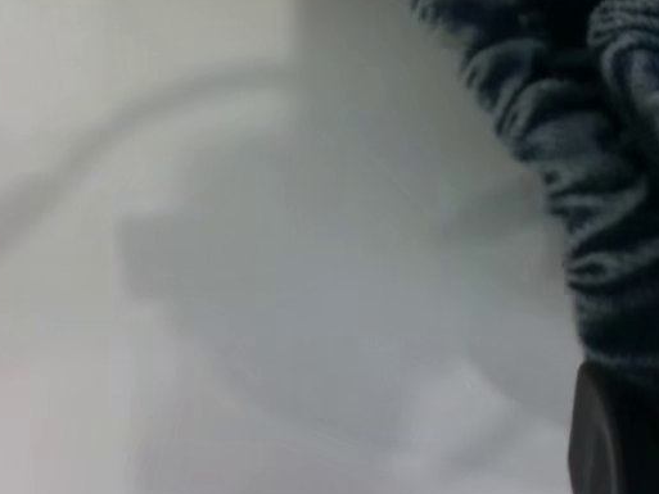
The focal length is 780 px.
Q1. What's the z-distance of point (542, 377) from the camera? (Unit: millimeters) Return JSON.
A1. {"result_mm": 187}

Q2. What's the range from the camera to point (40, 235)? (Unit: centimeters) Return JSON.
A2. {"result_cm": 17.2}

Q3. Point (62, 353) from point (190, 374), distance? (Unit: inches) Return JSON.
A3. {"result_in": 1.1}

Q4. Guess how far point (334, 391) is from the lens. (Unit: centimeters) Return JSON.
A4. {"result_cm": 18.5}

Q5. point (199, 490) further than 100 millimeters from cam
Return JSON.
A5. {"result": true}

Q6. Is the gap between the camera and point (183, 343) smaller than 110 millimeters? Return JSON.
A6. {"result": false}

